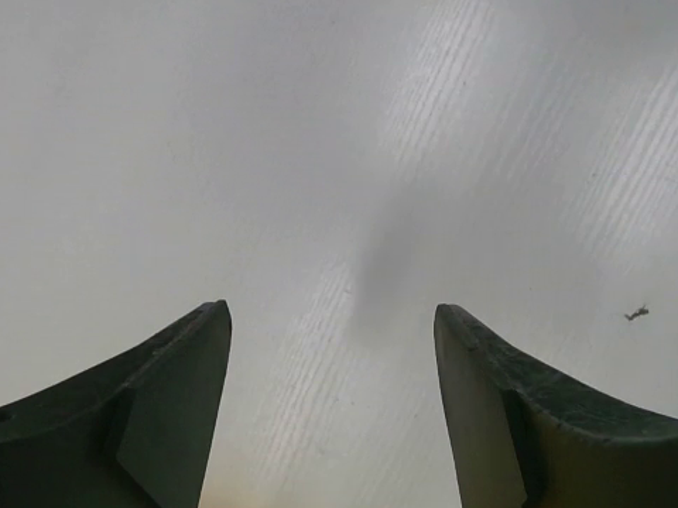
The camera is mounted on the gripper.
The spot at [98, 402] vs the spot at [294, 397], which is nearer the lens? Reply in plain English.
In the depth comparison of the spot at [98, 402] and the spot at [294, 397], the closer one is the spot at [98, 402].
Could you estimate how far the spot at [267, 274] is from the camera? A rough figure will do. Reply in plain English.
From the lens, the spot at [267, 274] is about 31 cm away.
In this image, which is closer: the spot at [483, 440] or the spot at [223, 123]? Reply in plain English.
Weighing the spot at [483, 440] against the spot at [223, 123] for camera distance, the nearer is the spot at [483, 440].
